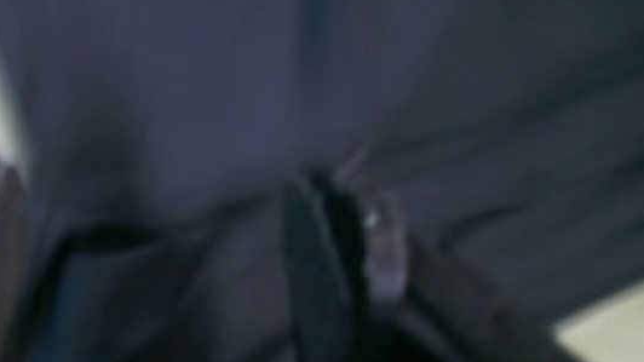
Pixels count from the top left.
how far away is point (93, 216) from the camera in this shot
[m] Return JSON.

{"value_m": 0.169}

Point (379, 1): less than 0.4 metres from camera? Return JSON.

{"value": true}

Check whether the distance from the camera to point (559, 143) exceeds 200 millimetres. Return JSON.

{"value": true}

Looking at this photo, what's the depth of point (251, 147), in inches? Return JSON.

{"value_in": 7.7}

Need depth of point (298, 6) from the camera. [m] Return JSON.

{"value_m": 0.209}

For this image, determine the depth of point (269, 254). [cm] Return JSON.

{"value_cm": 19.2}

